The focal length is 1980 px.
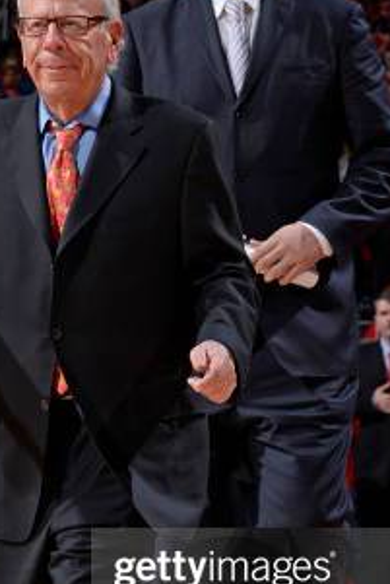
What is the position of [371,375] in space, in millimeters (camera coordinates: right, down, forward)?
(917, 433, 10294)

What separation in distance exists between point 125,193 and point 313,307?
111cm

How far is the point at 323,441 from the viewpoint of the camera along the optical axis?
4900mm

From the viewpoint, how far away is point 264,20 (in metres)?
5.05

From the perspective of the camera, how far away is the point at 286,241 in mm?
4735

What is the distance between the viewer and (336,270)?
4.94 m

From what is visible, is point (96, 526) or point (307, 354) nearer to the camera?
point (96, 526)

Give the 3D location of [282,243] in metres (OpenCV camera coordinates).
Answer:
(0.21, -0.12, 4.74)

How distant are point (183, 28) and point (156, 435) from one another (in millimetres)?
1544

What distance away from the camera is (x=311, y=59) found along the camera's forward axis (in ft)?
16.5

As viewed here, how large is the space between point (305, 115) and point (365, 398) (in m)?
5.39

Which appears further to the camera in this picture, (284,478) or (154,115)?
(284,478)

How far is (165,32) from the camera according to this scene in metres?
5.11

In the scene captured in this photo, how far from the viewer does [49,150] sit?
4028 mm

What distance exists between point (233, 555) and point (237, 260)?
102cm

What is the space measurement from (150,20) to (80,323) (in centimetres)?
152

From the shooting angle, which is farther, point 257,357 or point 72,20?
point 257,357

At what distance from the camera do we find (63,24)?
3.92m

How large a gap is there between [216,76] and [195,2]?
0.74 ft

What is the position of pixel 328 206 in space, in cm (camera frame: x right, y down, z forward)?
(33, -21, 487)

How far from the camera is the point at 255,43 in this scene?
5029 millimetres
